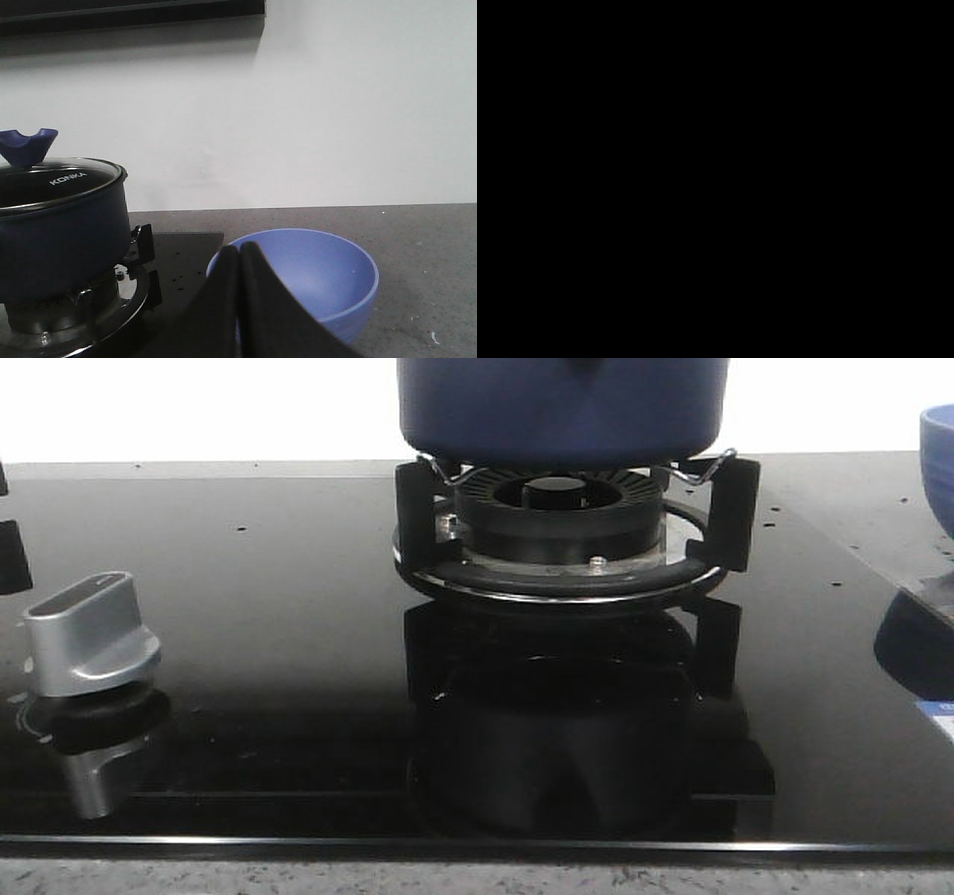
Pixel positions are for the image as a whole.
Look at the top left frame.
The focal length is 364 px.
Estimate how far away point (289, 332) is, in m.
0.068
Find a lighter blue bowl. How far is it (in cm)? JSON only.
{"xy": [313, 272], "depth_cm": 37.9}
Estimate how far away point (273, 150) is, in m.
0.631
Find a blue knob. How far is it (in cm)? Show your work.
Pixel: (26, 145)
Endpoints: (29, 136), (29, 168)
Size in pixels = 168 - 136 = 32 px
Physical size: about 3.2 cm
Depth = focal length * physical size / size in pixels = 364 * 3.2 / 32 = 36.4 cm
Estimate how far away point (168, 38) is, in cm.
58.0
